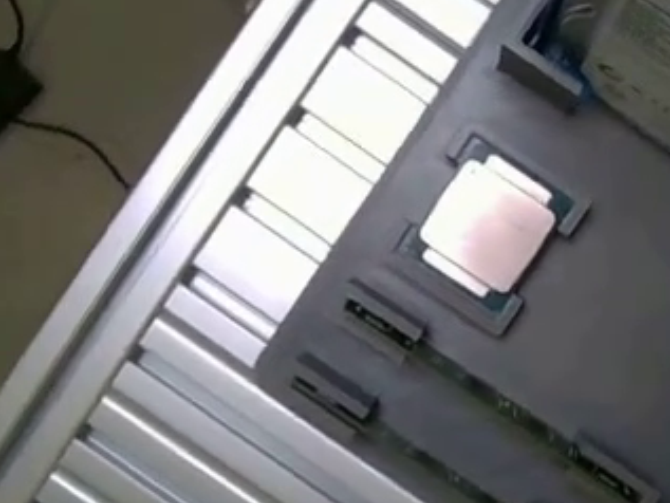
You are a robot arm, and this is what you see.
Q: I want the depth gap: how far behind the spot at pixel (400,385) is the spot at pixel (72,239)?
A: 928 millimeters.
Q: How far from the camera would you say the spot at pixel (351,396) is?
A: 315 millimeters.
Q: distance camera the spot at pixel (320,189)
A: 347 millimeters.
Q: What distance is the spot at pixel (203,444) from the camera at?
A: 355 millimeters.
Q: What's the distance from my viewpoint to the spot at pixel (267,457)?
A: 350 millimeters.
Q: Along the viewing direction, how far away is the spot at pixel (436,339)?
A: 330 millimeters.
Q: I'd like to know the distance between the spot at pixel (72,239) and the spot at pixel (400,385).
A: 1012 millimeters.
